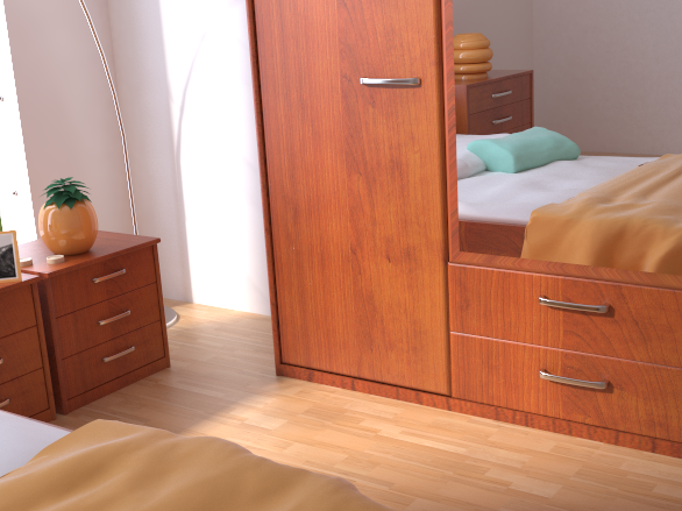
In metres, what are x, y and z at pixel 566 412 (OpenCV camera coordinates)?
(0.58, 0.41, 2.65)

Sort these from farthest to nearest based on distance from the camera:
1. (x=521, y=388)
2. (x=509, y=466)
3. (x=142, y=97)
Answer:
1. (x=142, y=97)
2. (x=521, y=388)
3. (x=509, y=466)

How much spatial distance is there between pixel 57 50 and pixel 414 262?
5.54 ft

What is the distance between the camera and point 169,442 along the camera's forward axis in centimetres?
194

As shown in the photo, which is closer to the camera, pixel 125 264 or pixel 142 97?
pixel 125 264

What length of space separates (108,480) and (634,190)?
135 cm

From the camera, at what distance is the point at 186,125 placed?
3796 millimetres

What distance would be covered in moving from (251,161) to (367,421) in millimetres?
1218

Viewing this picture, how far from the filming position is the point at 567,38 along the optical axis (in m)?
2.40

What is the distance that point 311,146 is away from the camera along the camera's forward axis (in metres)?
2.91

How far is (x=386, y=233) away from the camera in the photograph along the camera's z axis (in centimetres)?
283

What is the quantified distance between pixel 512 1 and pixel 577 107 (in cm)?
30

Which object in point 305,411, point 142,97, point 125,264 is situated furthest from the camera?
point 142,97

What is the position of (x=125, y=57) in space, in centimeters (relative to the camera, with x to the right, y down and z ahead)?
(-81, -74, 390)

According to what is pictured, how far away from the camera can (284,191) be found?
3006 mm

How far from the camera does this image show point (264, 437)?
2.76 m

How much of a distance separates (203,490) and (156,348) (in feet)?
5.19

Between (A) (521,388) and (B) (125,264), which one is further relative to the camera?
(B) (125,264)

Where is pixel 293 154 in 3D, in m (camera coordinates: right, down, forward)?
(-0.13, -0.29, 2.95)

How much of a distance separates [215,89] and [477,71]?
1374 millimetres

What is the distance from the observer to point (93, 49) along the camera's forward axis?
12.6ft

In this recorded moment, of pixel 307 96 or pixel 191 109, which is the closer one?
pixel 307 96

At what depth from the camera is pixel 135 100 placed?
12.9 ft
